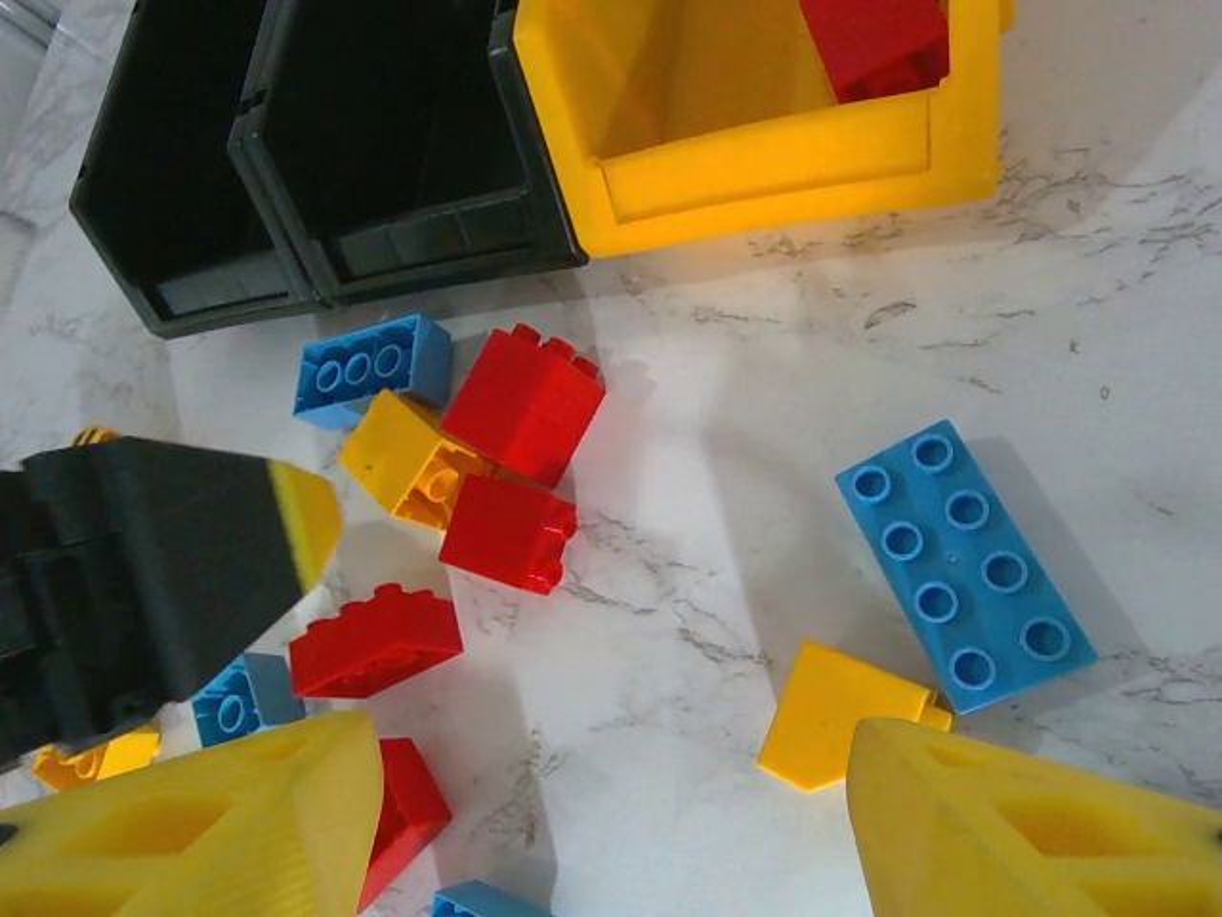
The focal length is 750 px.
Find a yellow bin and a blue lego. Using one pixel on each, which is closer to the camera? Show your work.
Yellow bin: pixel (694, 119), depth ≈ 27.0 cm
Blue lego: pixel (990, 619), depth ≈ 16.7 cm
Depths: 16.7 < 27.0
Closer to the camera: blue lego
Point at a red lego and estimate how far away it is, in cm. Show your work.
Position in the image: (527, 400)
Edges: (496, 460), (559, 340)
Apparent span = √((559 − 496)² + (460 − 340)²) = 136 px
Actual span ≈ 4.4 cm
Depth = focal length × actual span ÷ apparent span = 750 × 4.4 ÷ 136 = 24.3 cm
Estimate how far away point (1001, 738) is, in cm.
17.7
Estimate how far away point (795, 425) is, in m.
0.224
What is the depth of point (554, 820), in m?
0.224
